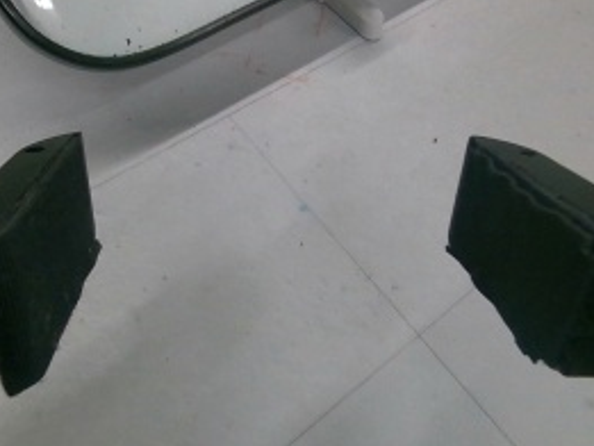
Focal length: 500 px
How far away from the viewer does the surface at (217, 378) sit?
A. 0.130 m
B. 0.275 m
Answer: A.
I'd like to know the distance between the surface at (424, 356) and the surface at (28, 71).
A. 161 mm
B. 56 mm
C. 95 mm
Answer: A.
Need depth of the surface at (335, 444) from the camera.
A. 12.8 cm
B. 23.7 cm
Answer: A.
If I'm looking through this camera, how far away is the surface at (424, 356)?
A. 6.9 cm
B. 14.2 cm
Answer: B.
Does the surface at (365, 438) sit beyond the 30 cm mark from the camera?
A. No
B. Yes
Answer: A.
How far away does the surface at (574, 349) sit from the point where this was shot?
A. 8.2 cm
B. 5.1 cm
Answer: A.
